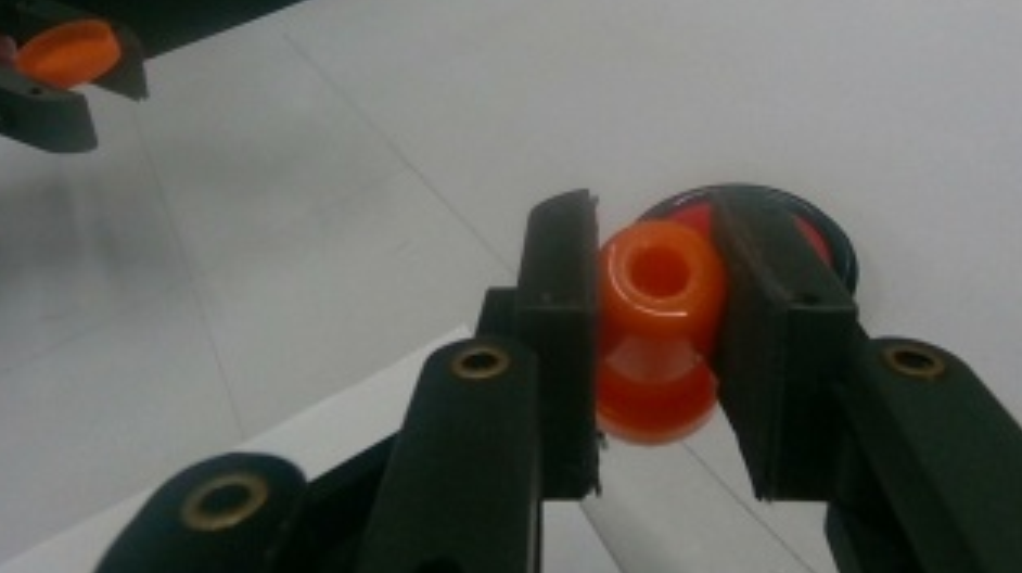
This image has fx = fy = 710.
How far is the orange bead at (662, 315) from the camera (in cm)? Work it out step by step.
Physical size ≈ 2.9 cm
Edge pixels: (662, 223), (662, 441)
Size in pixels = 441 - 223 = 218 px
Distance = focal length · physical size / size in pixels = 710 · 2.9 / 218 = 9.4 cm
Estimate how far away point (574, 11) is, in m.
0.378
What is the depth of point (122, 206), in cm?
30.7
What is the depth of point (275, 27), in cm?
43.5
